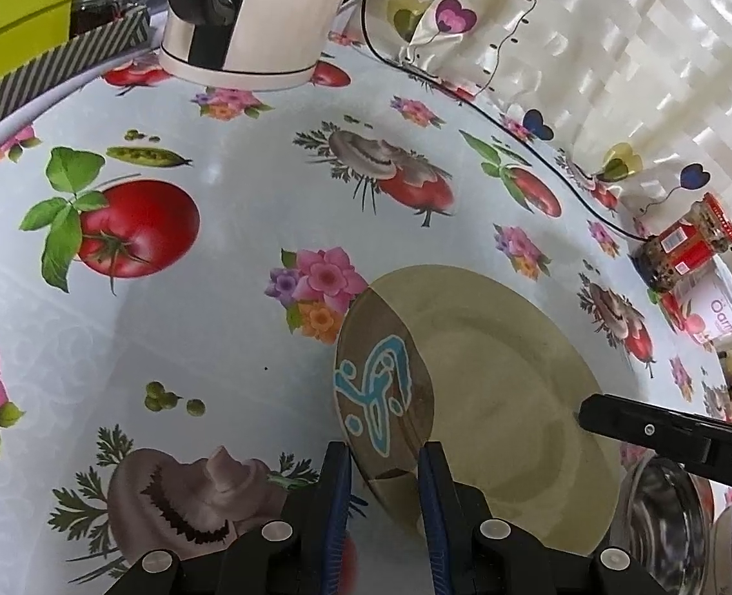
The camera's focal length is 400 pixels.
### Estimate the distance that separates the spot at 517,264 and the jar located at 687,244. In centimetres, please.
~25 cm

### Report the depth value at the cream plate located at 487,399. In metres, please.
~0.17 m

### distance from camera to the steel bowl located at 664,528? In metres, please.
~0.18 m

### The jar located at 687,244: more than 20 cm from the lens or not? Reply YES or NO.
YES

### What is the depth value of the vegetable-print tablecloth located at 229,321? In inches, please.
~7 in

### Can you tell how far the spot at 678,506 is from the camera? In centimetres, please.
~18 cm

